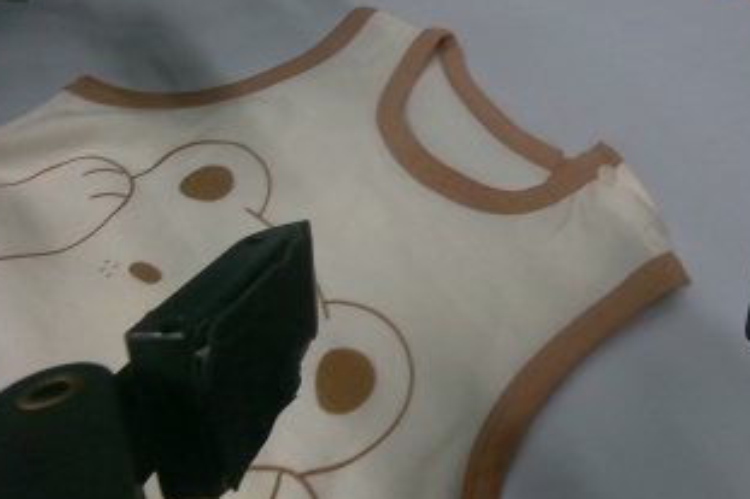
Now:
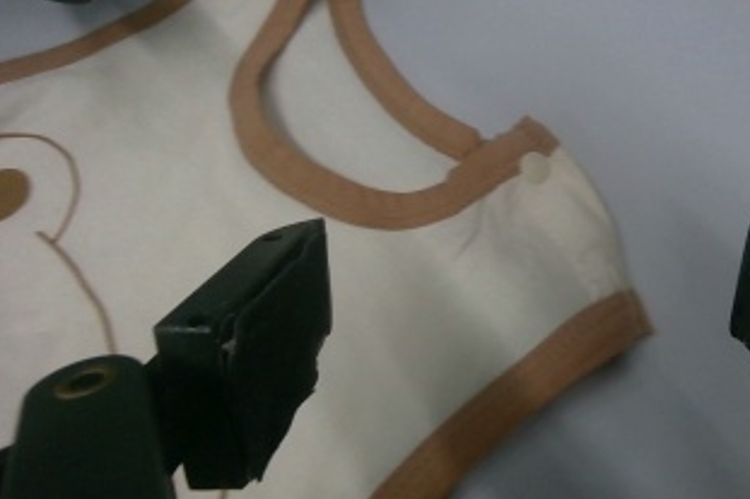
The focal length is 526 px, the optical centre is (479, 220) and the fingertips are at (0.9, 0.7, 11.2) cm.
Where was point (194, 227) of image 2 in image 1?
[363, 209]
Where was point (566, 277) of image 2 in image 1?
[635, 242]
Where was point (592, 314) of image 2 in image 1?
[651, 266]
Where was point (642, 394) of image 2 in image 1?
[683, 322]
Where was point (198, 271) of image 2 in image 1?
[370, 239]
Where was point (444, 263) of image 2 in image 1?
[547, 236]
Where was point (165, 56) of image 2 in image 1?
[323, 91]
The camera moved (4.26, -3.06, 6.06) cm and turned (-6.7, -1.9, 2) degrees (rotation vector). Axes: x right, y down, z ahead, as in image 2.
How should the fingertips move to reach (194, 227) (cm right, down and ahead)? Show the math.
Same point in image 1: (363, 209)
Lens distortion: small
Corrected for the turn = (363, 209) rotated by (6.7, 1.9, -2) degrees = (379, 151)
Shift in x = 379 - 194 = 185 px
Pixels from centre = 379 - 479 = -100 px
Depth = (focal length · move right - pixels from centre · move ahead) / shift = (526 · 4.26 - (-100) · 6.06) / 185 = (2240.76 - (-606)) / 185 = 2846.76 / 185 = 15.4 cm
Right of the camera = (x - centre x) · depth / focal length = (194 - 479) · 15.4 / 526 = -8.3 cm
Down from the camera = (y - centre y) · depth / focal length = (227 - 220) · 15.4 / 526 = 0.2 cm
From the fingertips = (right, down, depth) - fingertips = (-8.3, 0.2, 15.4) - (0.9, 0.7, 11.2) = (-9.2, -0.5, 4.2) cm
Would the fingertips close on that exact spot? no
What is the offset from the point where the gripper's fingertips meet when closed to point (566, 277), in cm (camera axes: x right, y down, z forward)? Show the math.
Same point in image 1: (635, 242)
Lens distortion: small
Corrected for the turn = (635, 242) rotated by (6.7, 1.9, -2) degrees = (654, 174)
Shift in y = 174 - 277 = -103 px
Pixels from centre = 174 - 220 = -46 px
Depth = (focal length · move down - pixels from centre · move ahead) / shift = (526 · (-3.06) - (-46) · 6.06) / (-103) = (-1609.56 - (-278.76)) / (-103) = -1330.8 / (-103) = 12.9 cm
Right of the camera = (x - centre x) · depth / focal length = (566 - 479) · 12.9 / 526 = 2.1 cm
Down from the camera = (y - centre y) · depth / focal length = (277 - 220) · 12.9 / 526 = 1.4 cm
From the fingertips = (right, down, depth) - fingertips = (2.1, 1.4, 12.9) - (0.9, 0.7, 11.2) = (1.2, 0.7, 1.7) cm
Would the fingertips close on that exact spot? maybe
